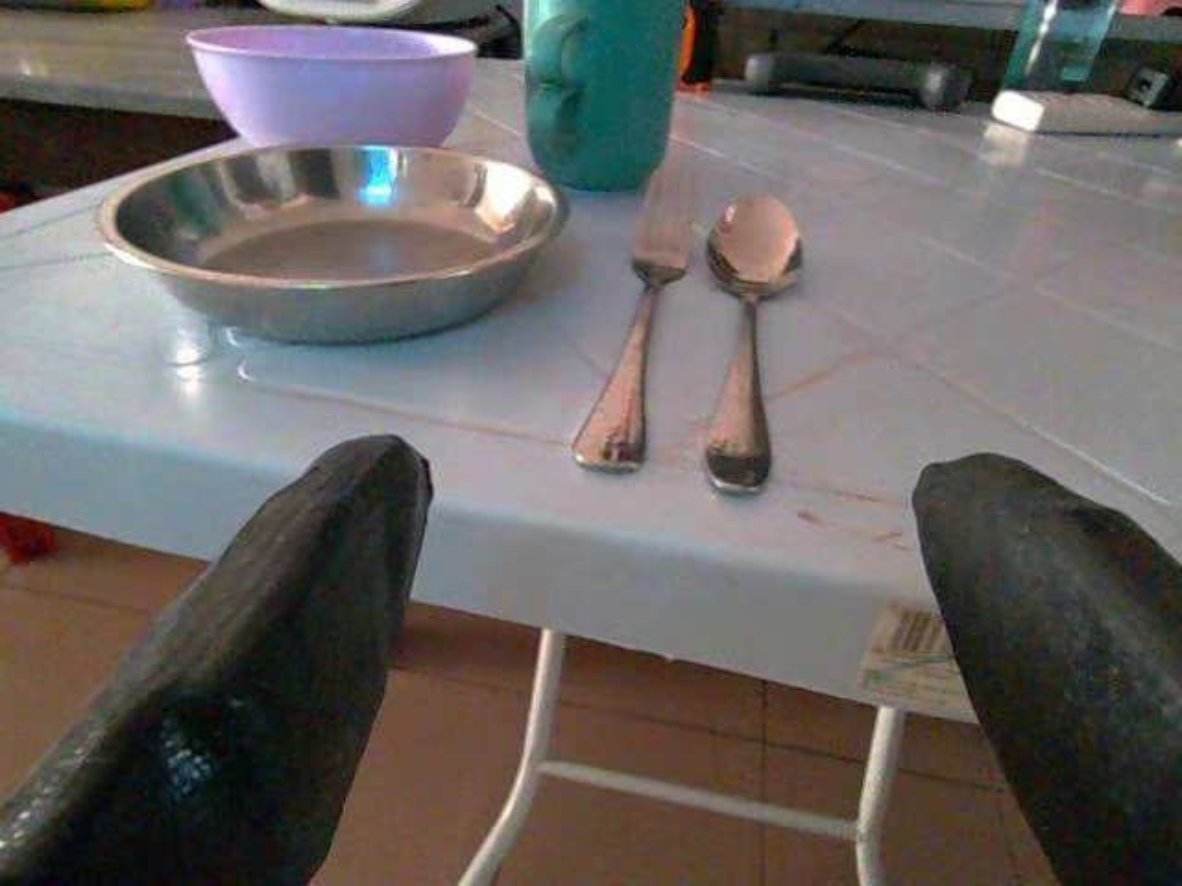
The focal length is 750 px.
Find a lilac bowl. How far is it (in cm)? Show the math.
Pixel: (289, 83)
Endpoints: (206, 86), (470, 83)
Size in pixels = sqrt((470 - 206)^2 + (86 - 83)^2) = 264 px
Real size: about 12.6 cm
Depth = focal length * real size / size in pixels = 750 * 12.6 / 264 = 35.8 cm
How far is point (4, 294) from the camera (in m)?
0.25
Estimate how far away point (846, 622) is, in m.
0.17
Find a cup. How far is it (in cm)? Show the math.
Pixel: (601, 56)
Endpoints: (527, 95), (673, 95)
Size in pixels = 673 - 527 = 146 px
Real size: about 7.2 cm
Depth = focal length * real size / size in pixels = 750 * 7.2 / 146 = 37.0 cm
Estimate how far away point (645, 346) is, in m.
0.24
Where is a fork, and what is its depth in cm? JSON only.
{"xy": [610, 443], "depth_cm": 19.4}
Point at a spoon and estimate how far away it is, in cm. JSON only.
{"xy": [752, 248], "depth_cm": 30.0}
